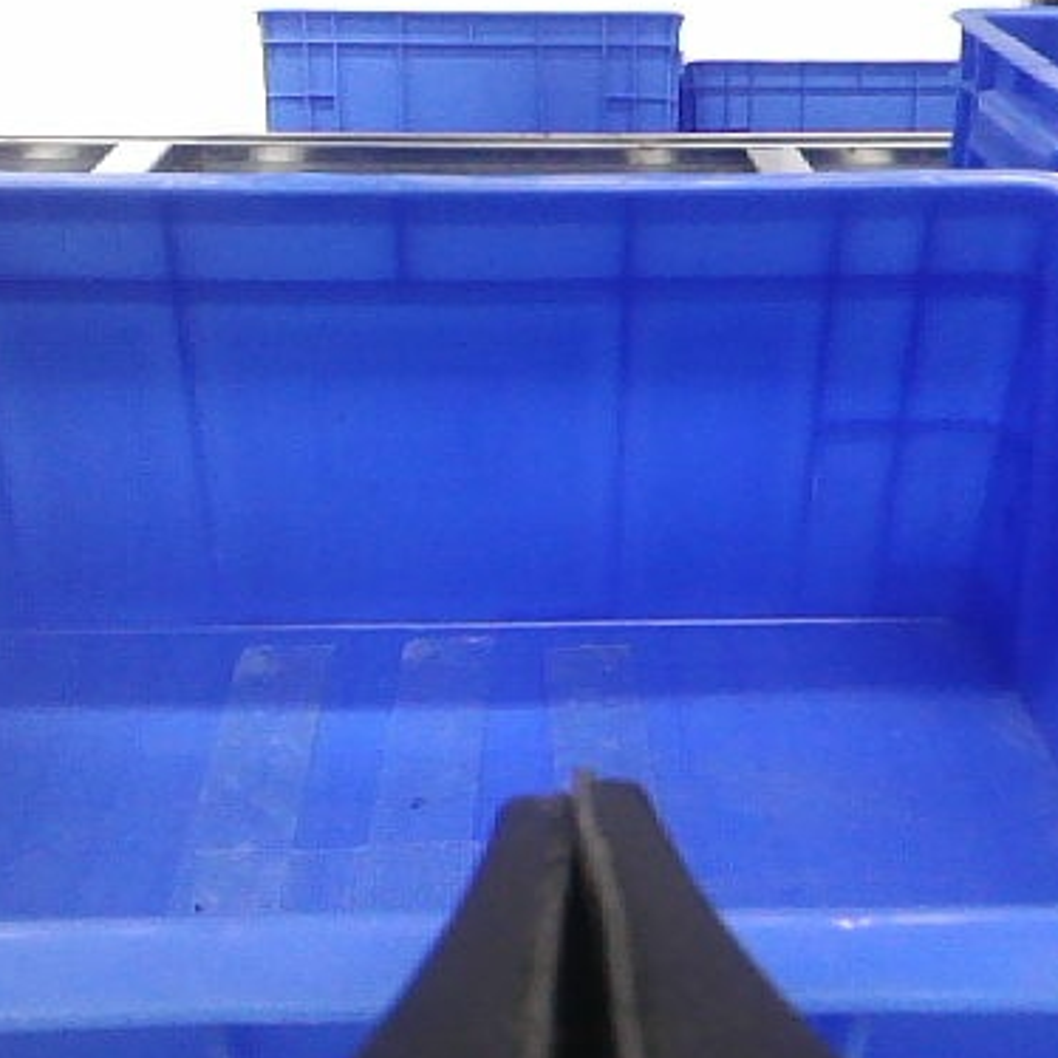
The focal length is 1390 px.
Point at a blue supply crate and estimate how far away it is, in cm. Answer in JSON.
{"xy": [346, 72], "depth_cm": 145.9}
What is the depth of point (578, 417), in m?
0.455
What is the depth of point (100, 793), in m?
0.412
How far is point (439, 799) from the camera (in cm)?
41.1
